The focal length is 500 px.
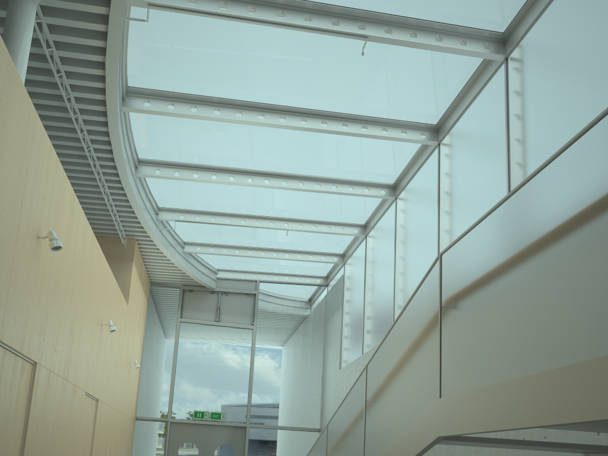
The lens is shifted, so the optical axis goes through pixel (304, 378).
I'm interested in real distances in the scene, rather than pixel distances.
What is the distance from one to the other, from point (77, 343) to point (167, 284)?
7.13 m

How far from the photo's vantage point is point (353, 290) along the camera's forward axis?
11.4 meters

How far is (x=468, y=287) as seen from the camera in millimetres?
3043

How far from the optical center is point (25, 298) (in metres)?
4.54

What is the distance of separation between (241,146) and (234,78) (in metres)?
1.50

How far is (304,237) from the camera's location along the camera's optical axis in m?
11.4

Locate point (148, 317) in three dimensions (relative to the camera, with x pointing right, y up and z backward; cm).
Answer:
(-401, 159, -1299)

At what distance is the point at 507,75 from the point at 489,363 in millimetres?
4733

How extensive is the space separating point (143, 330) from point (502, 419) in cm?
1123

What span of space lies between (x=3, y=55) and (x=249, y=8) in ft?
8.98

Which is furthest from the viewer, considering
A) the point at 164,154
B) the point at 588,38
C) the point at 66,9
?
the point at 164,154

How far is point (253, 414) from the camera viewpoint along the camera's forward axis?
13.1m

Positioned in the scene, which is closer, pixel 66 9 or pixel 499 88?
pixel 66 9

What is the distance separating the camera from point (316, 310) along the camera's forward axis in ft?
45.7

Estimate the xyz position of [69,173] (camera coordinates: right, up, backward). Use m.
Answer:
(-3.58, 3.15, -7.71)

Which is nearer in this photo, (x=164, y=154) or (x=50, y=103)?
(x=50, y=103)

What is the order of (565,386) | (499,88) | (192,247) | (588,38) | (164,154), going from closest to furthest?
(565,386) < (588,38) < (499,88) < (164,154) < (192,247)

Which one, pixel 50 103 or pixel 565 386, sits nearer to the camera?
pixel 565 386

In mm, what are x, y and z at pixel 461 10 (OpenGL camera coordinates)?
(1691, 3970, -5433)

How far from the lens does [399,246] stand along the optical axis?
878cm

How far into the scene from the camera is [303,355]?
13657 mm

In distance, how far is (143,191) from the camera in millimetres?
8912

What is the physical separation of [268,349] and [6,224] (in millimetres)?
9614
